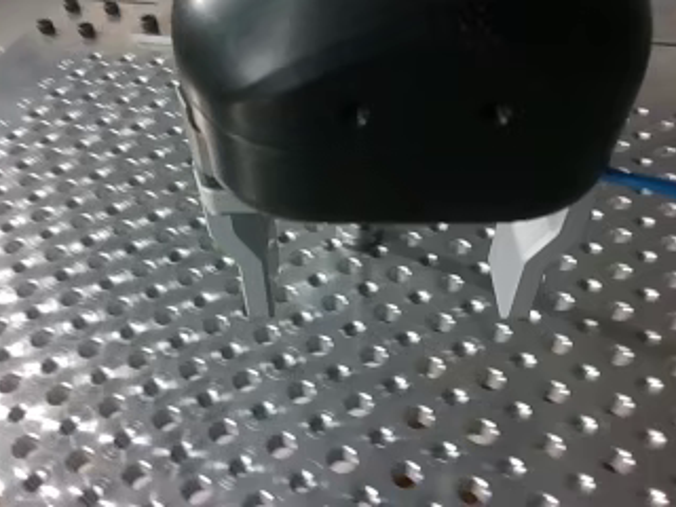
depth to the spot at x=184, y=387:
21.9 centimeters.
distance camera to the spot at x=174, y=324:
23.8 centimeters.
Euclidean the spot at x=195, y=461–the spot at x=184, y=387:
2.8 centimeters.
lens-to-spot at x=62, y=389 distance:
22.3 centimeters.
